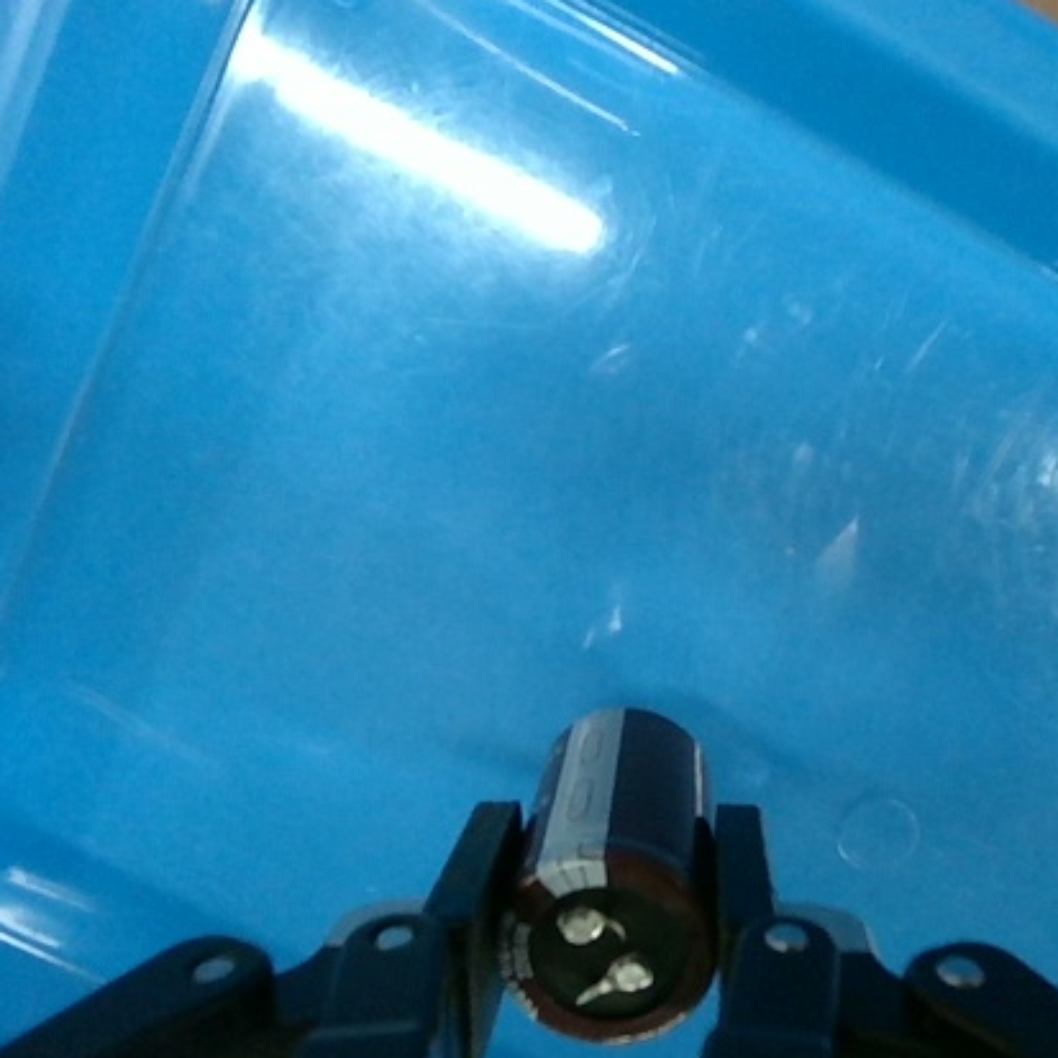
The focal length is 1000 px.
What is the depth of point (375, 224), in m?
0.173
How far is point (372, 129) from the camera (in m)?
0.169
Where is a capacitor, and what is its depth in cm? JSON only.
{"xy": [608, 920], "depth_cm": 12.6}
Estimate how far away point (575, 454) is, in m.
0.182
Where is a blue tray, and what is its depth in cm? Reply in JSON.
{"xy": [426, 331], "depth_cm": 17.7}
